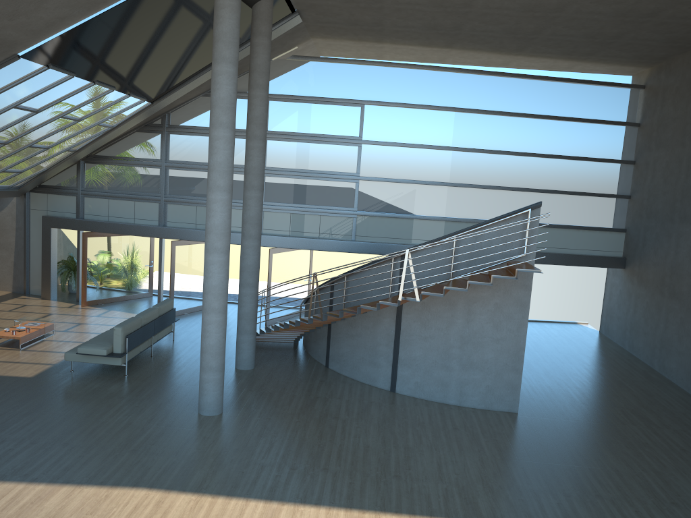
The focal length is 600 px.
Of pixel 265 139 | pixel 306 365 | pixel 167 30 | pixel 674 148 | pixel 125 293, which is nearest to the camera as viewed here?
pixel 167 30

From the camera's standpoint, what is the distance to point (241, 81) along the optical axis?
14.9 metres

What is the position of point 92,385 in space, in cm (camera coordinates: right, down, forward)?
(-432, 216, 1021)

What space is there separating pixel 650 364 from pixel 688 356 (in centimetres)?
172

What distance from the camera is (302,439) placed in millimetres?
8671

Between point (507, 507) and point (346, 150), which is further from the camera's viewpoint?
point (346, 150)

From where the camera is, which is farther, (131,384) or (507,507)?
(131,384)

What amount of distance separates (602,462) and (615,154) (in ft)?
31.5

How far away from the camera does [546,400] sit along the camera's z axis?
36.2 feet

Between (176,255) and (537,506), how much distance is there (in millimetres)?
10793

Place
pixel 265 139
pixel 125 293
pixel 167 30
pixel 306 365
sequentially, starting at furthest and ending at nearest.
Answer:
pixel 125 293 → pixel 306 365 → pixel 265 139 → pixel 167 30

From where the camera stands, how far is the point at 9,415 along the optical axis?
880 centimetres

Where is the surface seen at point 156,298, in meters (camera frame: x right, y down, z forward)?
(-5.49, 1.15, 17.42)

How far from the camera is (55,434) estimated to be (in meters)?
8.30

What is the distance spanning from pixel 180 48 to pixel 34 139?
13.0 feet

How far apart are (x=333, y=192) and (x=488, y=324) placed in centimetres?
630

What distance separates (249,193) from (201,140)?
477 cm

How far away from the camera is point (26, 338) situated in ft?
39.5

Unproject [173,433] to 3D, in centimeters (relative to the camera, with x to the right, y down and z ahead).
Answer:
(-247, 250, 857)

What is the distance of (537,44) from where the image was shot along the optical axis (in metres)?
13.5

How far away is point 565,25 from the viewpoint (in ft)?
39.0

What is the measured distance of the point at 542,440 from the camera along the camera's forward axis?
922 centimetres

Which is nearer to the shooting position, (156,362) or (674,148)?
(156,362)
